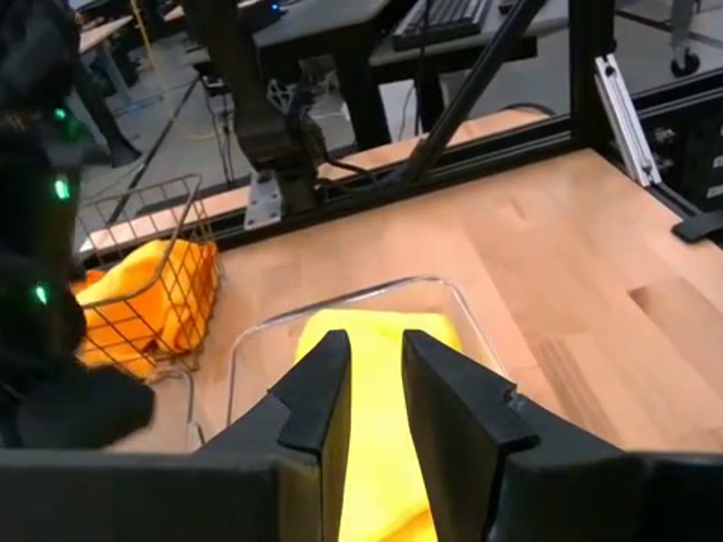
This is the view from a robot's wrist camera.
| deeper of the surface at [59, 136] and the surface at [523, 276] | the surface at [523, 276] |
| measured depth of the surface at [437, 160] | 0.65 m |
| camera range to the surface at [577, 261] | 0.47 m |
